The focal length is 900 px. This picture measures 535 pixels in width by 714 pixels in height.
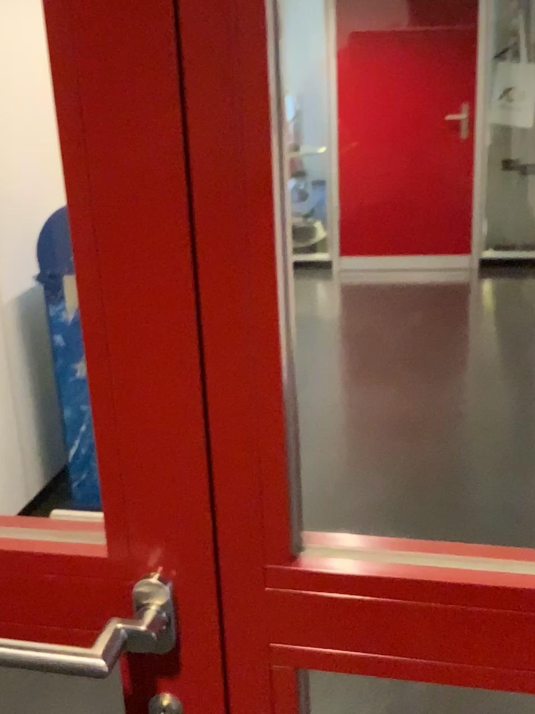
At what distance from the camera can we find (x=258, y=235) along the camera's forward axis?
61cm

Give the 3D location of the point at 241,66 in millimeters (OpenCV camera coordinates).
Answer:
(-17, -185, 580)

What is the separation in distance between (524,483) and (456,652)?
900 millimetres

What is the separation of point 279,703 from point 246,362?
29 cm

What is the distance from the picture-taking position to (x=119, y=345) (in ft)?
2.14

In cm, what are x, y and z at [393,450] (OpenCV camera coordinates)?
(22, 16, 159)

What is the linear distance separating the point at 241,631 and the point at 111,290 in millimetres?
289

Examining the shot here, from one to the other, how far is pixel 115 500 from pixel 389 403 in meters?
0.93

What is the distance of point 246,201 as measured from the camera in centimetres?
60

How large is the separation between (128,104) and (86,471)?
2.74m

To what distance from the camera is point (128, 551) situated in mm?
715

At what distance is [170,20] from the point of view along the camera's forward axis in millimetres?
578

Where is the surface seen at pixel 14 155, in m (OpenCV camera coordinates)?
(-0.84, -0.67, 2.98)

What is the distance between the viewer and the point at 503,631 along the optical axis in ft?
2.21

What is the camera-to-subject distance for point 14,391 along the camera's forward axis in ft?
9.99

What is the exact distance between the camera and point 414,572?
27.2 inches

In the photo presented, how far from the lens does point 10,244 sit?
118 inches

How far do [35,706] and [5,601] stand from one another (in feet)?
5.30
